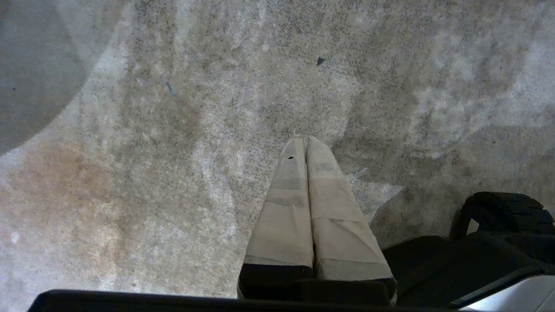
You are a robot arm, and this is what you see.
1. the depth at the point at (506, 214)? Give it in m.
approximately 0.397 metres
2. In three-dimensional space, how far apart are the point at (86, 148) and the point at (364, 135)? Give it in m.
approximately 0.498 metres
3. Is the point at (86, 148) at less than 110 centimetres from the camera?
yes
